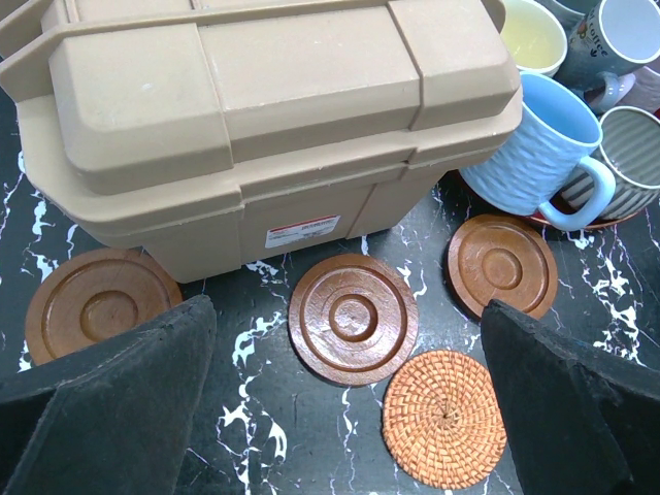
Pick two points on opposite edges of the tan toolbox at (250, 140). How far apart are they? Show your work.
Physical size ~ 22.8 cm
Opposite edges: (22, 140), (503, 140)
Size in pixels = 503 - 22 = 481 px
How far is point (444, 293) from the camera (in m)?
0.402
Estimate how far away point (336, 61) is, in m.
0.193
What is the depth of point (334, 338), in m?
0.365
